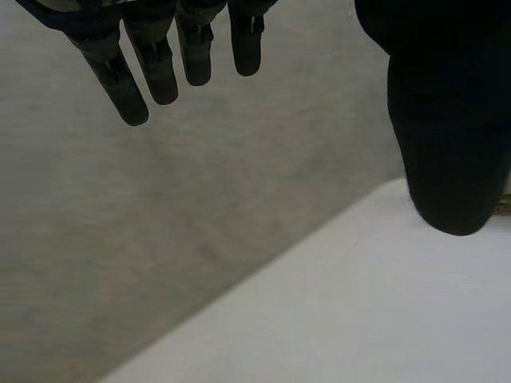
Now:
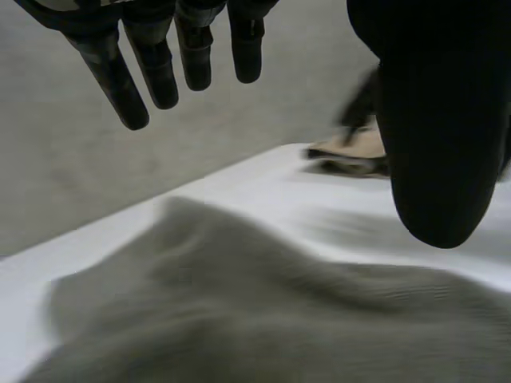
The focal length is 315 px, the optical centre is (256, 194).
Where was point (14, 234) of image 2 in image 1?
[190, 301]
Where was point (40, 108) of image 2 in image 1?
[197, 192]
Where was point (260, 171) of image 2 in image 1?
[391, 212]
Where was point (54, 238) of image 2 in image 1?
[219, 300]
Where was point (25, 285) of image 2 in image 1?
[222, 351]
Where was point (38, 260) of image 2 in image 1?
[218, 325]
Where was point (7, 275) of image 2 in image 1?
[200, 341]
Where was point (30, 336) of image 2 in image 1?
out of view
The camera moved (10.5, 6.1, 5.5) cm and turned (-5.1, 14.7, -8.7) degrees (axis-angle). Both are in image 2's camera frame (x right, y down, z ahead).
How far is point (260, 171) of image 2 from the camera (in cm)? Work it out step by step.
Same point in image 1: (391, 212)
Lens distortion: small
Without the rotation = (391, 212) rotated by (5.1, -14.7, 8.7) degrees = (301, 196)
Disparity in x = 301 − 260 = 41 px
Pixels from centre = 301 − 256 = 45 px
Depth = (focal length × move right − pixels from centre × move ahead) ÷ disparity = (315 × 10.5 − 45 × 5.5) ÷ 41 = (3307.5 − 247.5) ÷ 41 = 3060 ÷ 41 = 74.6 cm
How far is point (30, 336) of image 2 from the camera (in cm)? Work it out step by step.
Same point in image 1: out of view, so can't triangulate
Estimated depth ≈ 31.7 cm
